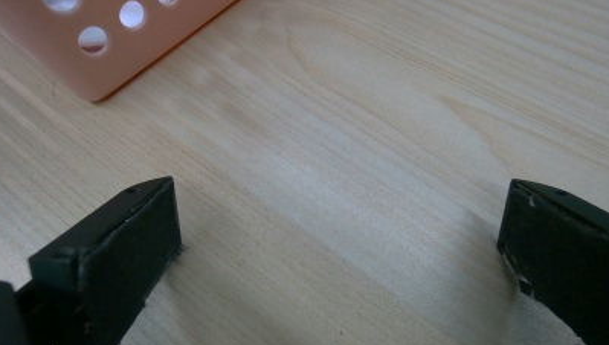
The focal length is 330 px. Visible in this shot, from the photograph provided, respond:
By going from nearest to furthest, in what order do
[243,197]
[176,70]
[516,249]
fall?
1. [516,249]
2. [243,197]
3. [176,70]

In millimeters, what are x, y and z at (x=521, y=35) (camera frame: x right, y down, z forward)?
(91, -58, 136)

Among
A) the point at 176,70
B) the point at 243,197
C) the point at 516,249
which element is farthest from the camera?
the point at 176,70

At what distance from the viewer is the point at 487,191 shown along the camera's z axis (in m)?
0.106

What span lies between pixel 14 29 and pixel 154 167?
53mm

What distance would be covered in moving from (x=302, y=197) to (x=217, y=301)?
0.128 ft

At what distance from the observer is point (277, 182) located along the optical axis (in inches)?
4.29

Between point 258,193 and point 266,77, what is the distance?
0.049 m

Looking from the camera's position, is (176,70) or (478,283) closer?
(478,283)

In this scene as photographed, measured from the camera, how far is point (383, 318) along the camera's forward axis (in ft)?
0.296

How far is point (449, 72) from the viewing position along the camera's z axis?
0.128 m

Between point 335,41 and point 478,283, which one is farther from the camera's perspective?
point 335,41

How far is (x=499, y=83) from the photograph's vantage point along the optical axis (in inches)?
4.94

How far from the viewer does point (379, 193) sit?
0.106 m

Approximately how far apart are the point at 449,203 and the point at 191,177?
8.4 centimetres

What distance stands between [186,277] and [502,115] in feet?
0.393

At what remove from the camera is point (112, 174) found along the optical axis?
111 millimetres

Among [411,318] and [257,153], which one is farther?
[257,153]

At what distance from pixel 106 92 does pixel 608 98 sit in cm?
18.6

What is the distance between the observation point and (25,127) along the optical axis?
0.396ft

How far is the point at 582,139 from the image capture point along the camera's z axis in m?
0.114

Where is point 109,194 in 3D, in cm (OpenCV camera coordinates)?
(-6.3, 0.7, 10.8)

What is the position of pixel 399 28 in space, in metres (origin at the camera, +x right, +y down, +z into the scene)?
(0.040, -0.061, 0.139)
